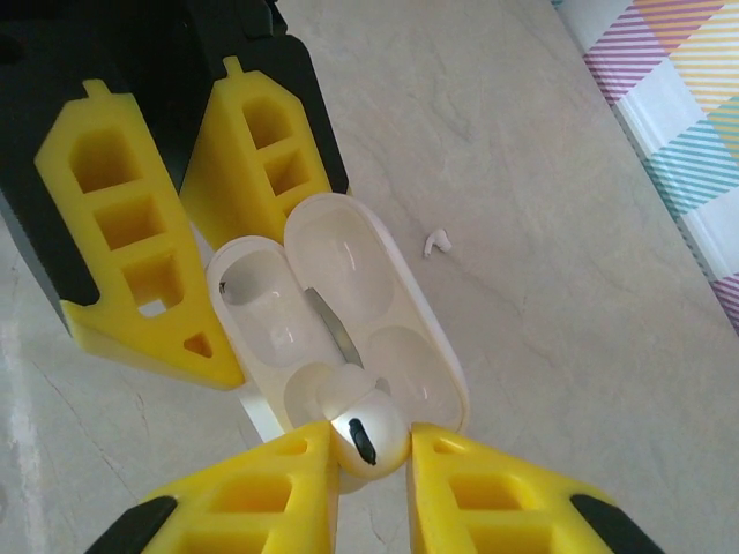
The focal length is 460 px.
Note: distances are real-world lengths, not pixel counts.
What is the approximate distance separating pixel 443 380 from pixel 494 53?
59.2 cm

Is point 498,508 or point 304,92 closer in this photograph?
point 498,508

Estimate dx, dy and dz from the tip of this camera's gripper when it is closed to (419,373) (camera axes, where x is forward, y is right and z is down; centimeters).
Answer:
(0.6, 1.1, -1.5)

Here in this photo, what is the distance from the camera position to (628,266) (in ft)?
1.67

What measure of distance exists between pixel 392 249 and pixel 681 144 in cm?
60.9

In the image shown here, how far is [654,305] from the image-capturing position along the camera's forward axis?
498 mm

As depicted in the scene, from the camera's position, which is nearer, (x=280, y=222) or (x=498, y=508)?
(x=498, y=508)

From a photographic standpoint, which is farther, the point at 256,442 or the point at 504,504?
the point at 256,442

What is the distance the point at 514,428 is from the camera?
40.3 centimetres

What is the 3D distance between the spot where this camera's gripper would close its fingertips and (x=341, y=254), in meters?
0.04

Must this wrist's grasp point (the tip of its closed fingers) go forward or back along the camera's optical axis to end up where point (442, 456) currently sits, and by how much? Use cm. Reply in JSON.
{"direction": "back", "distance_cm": 1.8}

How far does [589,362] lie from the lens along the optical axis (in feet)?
1.47

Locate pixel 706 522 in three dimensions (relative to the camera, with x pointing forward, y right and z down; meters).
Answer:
(0.420, 0.319, 0.227)

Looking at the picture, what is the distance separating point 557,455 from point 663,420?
0.13 m

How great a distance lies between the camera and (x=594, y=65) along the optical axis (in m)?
0.62

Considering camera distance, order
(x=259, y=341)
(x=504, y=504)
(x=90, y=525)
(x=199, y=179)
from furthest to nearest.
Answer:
(x=90, y=525)
(x=199, y=179)
(x=259, y=341)
(x=504, y=504)

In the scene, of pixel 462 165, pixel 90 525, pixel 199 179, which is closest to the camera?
pixel 199 179

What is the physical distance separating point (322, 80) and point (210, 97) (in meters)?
0.43

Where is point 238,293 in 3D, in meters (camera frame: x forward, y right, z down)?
(0.097, -0.027, 0.003)

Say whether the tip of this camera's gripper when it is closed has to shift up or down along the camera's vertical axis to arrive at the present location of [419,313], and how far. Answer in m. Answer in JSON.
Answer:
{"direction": "up", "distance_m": 0.028}

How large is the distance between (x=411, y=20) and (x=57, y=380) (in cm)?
53.7

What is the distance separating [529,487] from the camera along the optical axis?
66mm

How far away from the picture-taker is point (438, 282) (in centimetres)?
43.6

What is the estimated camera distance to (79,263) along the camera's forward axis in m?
0.08

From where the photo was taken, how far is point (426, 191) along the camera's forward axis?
471 mm

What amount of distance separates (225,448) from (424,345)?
291mm

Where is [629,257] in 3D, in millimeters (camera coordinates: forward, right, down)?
(513, 303, -24)
